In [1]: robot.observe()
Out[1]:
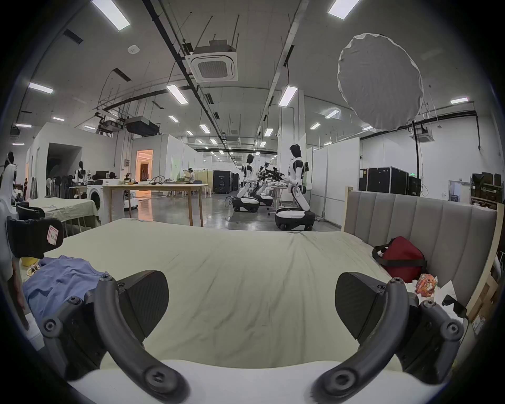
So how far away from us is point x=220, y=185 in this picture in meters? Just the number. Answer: 8.18
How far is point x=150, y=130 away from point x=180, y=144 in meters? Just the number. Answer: 2.01
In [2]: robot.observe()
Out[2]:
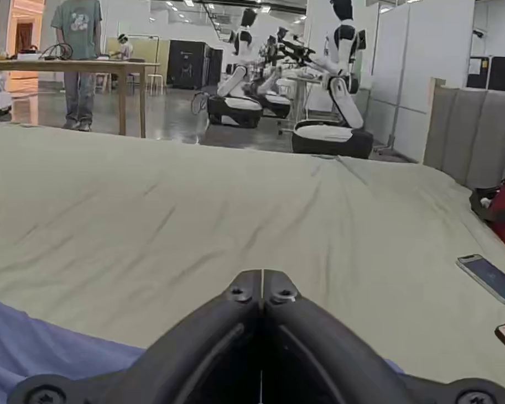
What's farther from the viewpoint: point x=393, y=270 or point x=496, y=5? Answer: point x=496, y=5
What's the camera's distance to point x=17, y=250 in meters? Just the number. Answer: 0.41
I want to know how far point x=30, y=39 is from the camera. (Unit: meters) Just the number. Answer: 5.52
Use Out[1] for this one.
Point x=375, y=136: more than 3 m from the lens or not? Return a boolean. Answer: True
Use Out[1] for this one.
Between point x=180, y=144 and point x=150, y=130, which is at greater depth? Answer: point x=180, y=144
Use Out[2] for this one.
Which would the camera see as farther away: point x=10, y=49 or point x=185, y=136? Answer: point x=10, y=49
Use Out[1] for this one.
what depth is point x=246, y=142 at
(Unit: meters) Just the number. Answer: 8.63
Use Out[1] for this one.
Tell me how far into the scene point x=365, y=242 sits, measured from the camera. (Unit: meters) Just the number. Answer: 0.77
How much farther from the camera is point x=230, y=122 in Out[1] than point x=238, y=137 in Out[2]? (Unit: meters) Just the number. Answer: 4.76
